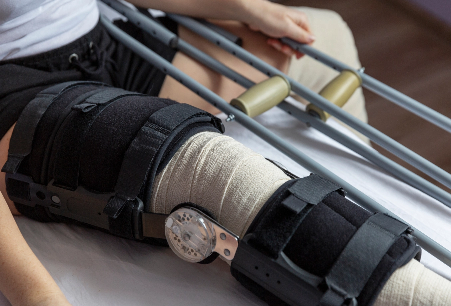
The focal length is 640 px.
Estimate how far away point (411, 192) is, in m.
0.939
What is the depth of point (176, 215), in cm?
71.8
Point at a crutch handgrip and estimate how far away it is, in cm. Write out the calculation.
Position in the image: (263, 96)
Edges: (237, 108), (289, 83)
Span in the image = √((289 - 237)² + (108 - 83)²) = 58 px
True span ≈ 8.8 cm
Distance from the camera = focal length × true span / span in the image = 640 × 8.8 / 58 = 97.1 cm
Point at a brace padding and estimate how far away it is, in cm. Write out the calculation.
Position in the image: (95, 146)
Edges: (8, 188), (192, 107)
Span in the image = √((192 - 8)² + (188 - 107)²) = 201 px
True span ≈ 24.3 cm
Distance from the camera = focal length × true span / span in the image = 640 × 24.3 / 201 = 77.4 cm
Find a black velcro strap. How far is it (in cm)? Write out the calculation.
Position in the image: (150, 151)
Edges: (104, 212), (185, 104)
Span in the image = √((185 - 104)² + (212 - 104)²) = 135 px
True span ≈ 15.7 cm
Distance from the camera = focal length × true span / span in the image = 640 × 15.7 / 135 = 74.4 cm
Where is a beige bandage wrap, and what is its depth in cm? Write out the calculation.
Position in the image: (217, 180)
Edges: (157, 176), (288, 179)
Span in the image = √((288 - 157)² + (179 - 176)²) = 131 px
True span ≈ 15.1 cm
Distance from the camera = focal length × true span / span in the image = 640 × 15.1 / 131 = 73.8 cm
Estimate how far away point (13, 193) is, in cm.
79.9
